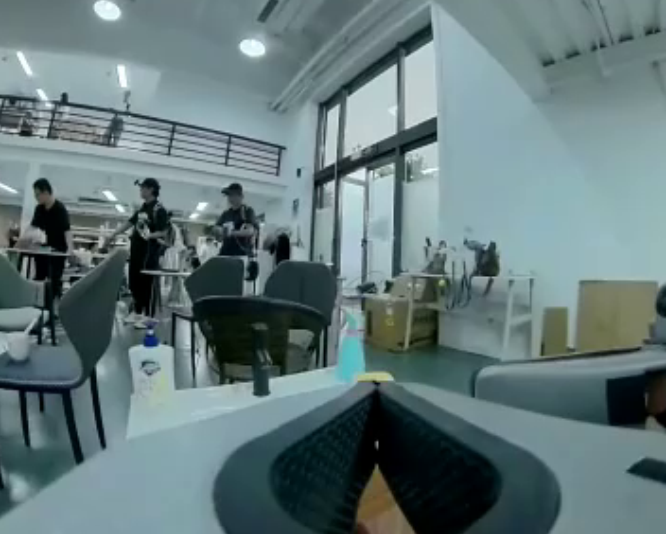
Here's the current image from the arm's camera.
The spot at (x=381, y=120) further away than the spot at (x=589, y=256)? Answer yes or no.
Yes
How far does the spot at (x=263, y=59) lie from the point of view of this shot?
Approximately 5.12 meters
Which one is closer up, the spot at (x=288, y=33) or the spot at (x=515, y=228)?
The spot at (x=515, y=228)
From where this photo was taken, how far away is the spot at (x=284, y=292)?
Approximately 1.69 meters
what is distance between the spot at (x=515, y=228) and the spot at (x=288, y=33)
Approximately 5.28 meters
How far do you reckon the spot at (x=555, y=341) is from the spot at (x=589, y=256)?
Approximately 0.74 meters
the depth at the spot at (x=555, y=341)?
Approximately 1.85 meters
